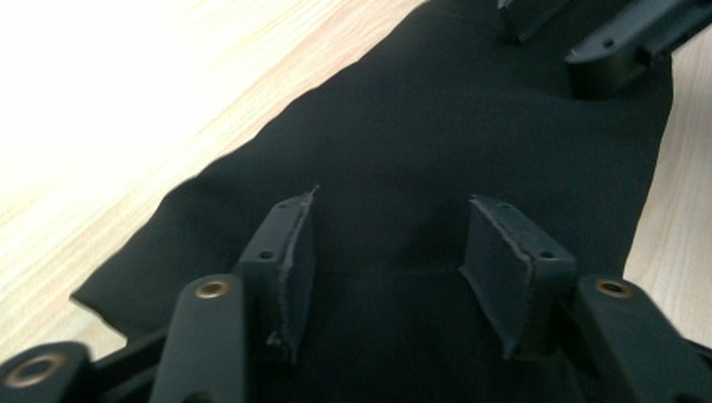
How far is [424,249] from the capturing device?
14.2 centimetres

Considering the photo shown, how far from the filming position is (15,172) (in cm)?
17.3

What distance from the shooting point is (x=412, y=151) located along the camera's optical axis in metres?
0.174

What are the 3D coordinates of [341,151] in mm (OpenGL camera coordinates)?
(-7, 24, -173)

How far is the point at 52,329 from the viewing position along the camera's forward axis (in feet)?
0.420

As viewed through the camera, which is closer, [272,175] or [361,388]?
[361,388]

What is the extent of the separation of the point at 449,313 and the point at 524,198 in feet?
0.241

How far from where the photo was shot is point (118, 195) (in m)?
0.171

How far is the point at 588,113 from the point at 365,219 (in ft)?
0.442

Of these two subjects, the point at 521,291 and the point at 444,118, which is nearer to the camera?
the point at 521,291

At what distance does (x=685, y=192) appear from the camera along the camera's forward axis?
20.8 centimetres

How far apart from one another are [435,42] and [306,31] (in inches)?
3.53

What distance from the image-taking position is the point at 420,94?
0.636 ft

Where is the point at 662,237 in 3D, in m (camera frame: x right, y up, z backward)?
(0.161, -0.019, -0.190)

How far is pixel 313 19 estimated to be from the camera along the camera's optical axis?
0.254 metres

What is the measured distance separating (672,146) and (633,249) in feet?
0.296

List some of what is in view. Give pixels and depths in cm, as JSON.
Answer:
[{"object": "cloth", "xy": [435, 108], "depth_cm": 18.9}]

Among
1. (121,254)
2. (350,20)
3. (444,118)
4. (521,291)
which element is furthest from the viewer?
(350,20)
